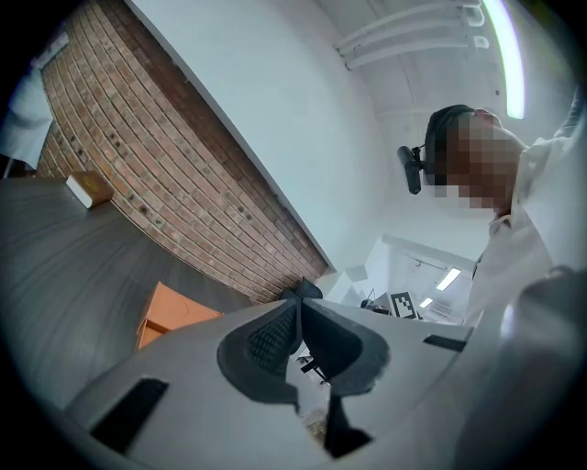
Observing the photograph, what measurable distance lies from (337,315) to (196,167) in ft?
2.628

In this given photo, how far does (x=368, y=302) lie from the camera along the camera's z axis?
239mm

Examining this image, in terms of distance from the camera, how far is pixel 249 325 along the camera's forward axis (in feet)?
0.221

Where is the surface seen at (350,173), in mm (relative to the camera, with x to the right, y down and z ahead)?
(498, -529, 1134)

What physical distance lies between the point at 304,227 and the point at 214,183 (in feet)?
2.105

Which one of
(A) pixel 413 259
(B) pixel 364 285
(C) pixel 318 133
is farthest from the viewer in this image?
(A) pixel 413 259

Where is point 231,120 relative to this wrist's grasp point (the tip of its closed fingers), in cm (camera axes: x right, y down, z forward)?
(-29.4, -56.0, 37.9)

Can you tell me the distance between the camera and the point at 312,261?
4.331 ft

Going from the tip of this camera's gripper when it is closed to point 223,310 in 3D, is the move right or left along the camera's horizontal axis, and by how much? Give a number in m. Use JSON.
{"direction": "left", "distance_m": 0.345}

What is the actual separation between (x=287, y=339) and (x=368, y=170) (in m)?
1.661

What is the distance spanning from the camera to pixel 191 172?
1.814 feet

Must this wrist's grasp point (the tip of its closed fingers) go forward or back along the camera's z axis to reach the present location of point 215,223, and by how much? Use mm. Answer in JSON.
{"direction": "forward", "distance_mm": 587}

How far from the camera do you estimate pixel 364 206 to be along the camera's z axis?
1.429 metres

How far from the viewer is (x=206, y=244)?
694mm

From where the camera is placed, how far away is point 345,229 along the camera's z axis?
128.1 cm

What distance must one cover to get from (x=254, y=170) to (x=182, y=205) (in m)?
0.433

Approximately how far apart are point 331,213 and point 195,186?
938 millimetres

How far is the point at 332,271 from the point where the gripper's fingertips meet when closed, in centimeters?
147.3

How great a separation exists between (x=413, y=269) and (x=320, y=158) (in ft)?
12.672

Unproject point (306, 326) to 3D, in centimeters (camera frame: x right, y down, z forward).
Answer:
(0.9, 7.2, 9.5)

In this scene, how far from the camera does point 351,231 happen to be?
1369 millimetres

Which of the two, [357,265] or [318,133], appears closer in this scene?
[318,133]

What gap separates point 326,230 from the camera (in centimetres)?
110.5

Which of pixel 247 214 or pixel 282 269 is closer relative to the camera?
pixel 247 214

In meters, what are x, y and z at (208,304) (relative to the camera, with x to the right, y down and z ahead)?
(-0.382, 0.316, 0.513)

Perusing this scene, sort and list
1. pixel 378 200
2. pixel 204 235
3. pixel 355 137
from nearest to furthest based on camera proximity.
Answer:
1. pixel 204 235
2. pixel 355 137
3. pixel 378 200

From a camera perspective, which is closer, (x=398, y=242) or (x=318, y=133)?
(x=318, y=133)
